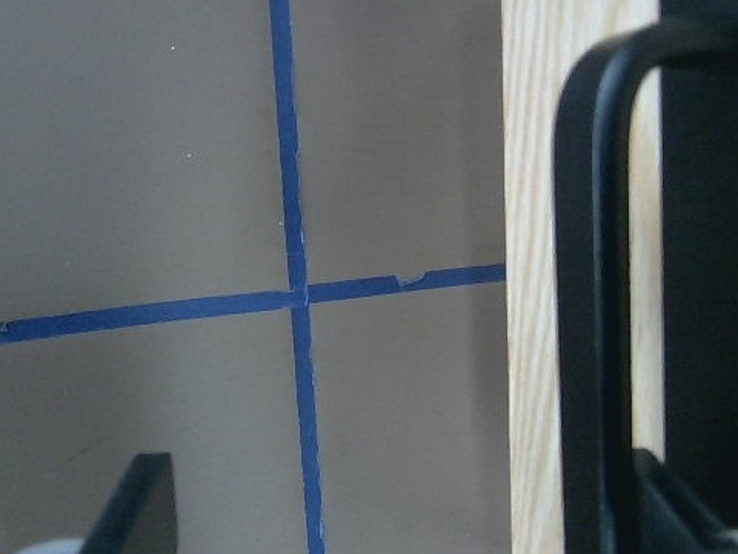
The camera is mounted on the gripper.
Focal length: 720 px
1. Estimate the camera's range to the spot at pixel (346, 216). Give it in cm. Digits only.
36.3
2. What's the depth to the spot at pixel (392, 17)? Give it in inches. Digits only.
14.0
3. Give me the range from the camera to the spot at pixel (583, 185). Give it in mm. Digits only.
127
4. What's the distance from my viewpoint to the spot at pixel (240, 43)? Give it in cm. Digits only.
33.4
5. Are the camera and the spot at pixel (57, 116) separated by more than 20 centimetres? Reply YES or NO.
YES
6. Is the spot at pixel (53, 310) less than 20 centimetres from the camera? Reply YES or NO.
NO
